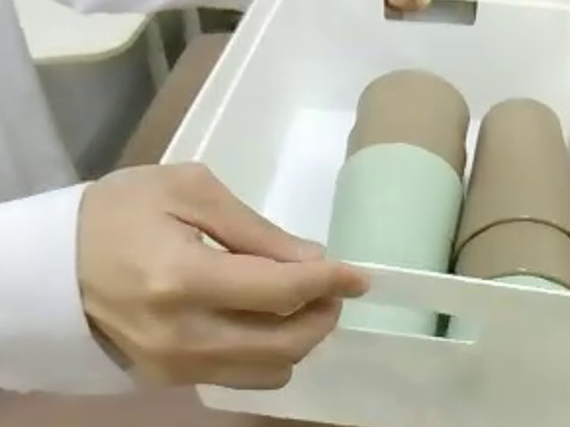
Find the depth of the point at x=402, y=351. around 35.5 centimeters
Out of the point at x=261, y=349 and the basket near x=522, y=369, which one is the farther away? the basket near x=522, y=369
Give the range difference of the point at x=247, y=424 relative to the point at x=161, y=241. around 30.6 centimeters
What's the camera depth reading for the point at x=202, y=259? around 26.0 centimeters
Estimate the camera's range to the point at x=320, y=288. around 27.1 centimeters
